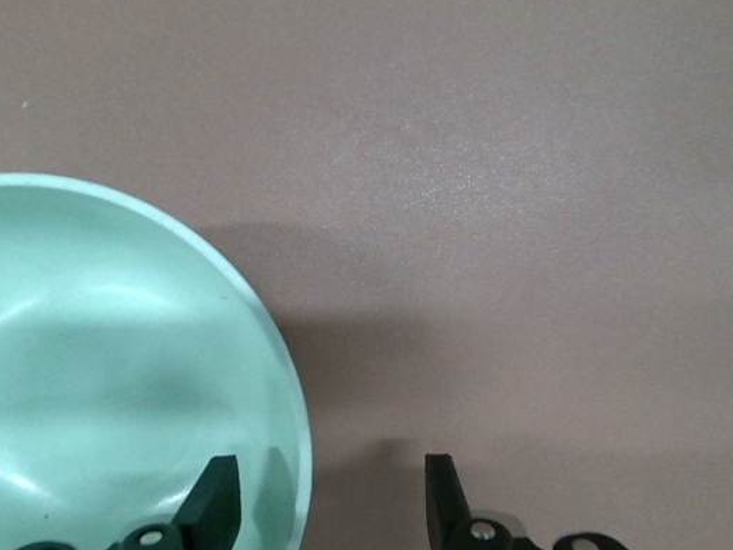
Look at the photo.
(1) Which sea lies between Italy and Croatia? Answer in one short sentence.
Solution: The Adriatic Sea lies between Italy and Croatia.
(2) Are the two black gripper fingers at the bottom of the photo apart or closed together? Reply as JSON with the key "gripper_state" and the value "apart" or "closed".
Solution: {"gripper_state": "apart"}
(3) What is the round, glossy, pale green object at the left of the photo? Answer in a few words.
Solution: A bowl
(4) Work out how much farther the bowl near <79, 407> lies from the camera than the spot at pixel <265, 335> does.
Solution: 0.9 inches
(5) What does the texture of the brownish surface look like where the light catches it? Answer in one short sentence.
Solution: It has a fine, grainy texture with tiny sparkling specks.
